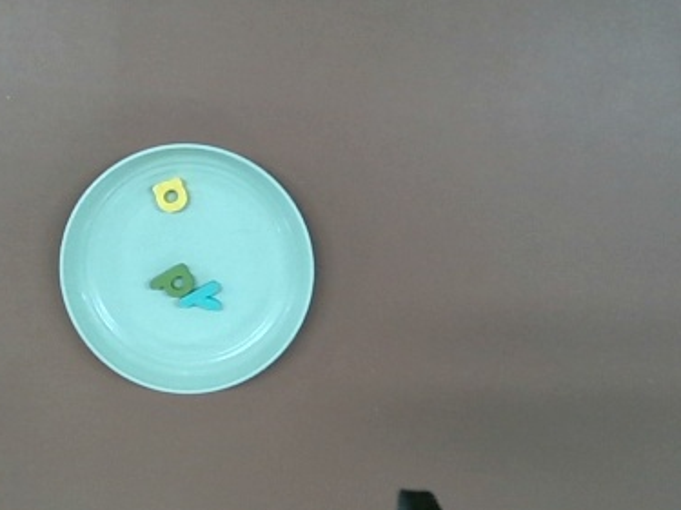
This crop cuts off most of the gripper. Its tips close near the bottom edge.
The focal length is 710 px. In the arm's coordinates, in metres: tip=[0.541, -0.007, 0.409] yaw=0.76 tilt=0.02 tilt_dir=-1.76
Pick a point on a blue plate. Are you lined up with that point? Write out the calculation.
Blue plate: pixel (240, 236)
Spot straight below the gripper: (231, 260)
Offset right in the picture ≈ 0.008 m
Offset up in the picture ≈ 0.020 m
Picture right, in the arm's axes = (cos(yaw), sin(yaw)) = (cos(0.76), sin(0.76)) = (0.725, 0.689)
Picture up, in the arm's axes = (-sin(yaw), cos(yaw)) = (-0.689, 0.725)
Move = offset right × picture right + offset up × picture up = 0.008 × (0.725, 0.689) + 0.020 × (-0.689, 0.725) = (-0.008, 0.020) m
Goal = tip + move = (0.541, -0.007) + (-0.008, 0.020) = (0.533, 0.013) m
Length of the move = √((-0.008)² + 0.020²) = 0.022 m
Lined up (within 0.02 m)? 0.022 ≥ 0.02, so no
